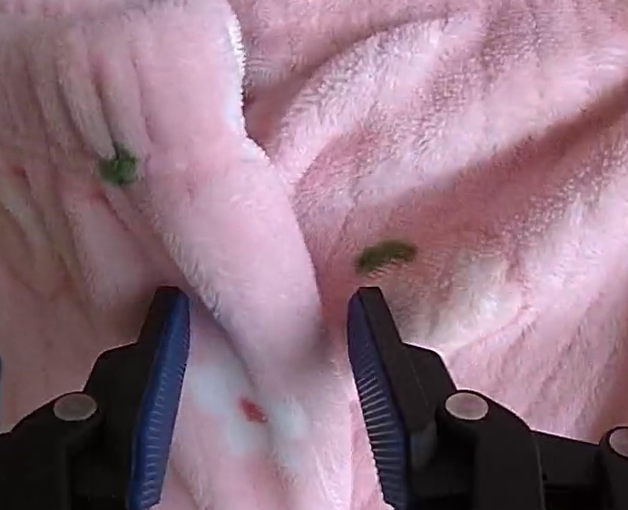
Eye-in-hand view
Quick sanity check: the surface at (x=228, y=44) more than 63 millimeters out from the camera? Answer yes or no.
Yes.

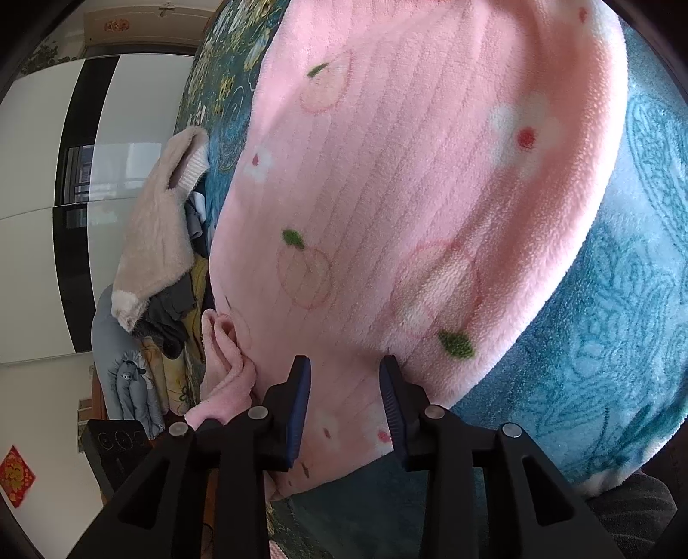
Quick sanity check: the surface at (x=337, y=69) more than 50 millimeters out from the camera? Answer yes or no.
Yes.

